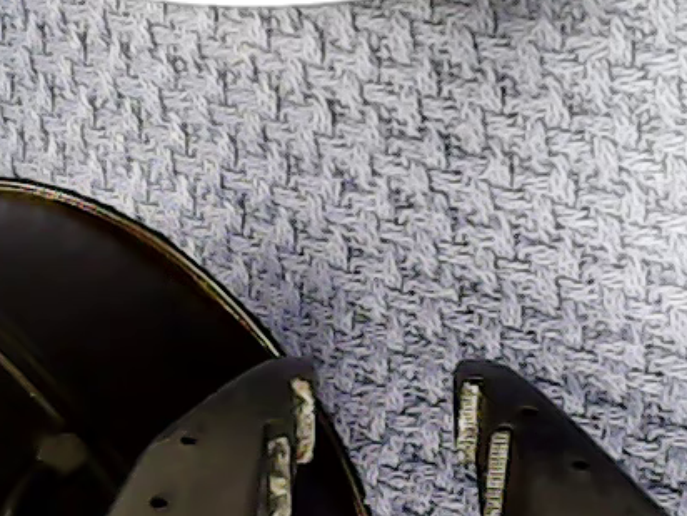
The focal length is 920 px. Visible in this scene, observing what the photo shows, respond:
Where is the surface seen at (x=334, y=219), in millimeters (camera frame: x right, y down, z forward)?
(-1, -6, 149)

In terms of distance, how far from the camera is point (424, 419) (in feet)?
0.50

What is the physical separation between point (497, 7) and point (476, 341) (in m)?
0.05

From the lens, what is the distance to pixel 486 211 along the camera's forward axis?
0.14 metres

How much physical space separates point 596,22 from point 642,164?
21 mm

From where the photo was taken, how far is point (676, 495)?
137mm

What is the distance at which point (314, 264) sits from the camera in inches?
6.05

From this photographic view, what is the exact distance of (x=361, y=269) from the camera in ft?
0.49

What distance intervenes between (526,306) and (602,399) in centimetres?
2.0

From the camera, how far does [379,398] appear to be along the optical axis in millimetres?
157

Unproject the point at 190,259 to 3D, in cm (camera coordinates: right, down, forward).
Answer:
(-2.8, 0.0, 16.6)

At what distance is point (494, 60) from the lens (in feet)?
0.42

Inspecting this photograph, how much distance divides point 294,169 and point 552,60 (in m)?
0.05

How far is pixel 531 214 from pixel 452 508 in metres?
0.06

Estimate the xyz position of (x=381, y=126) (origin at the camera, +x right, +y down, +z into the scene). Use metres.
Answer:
(0.006, -0.020, 0.140)

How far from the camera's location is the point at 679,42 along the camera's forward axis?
114 mm

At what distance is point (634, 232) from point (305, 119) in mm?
55

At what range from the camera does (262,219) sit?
155 millimetres
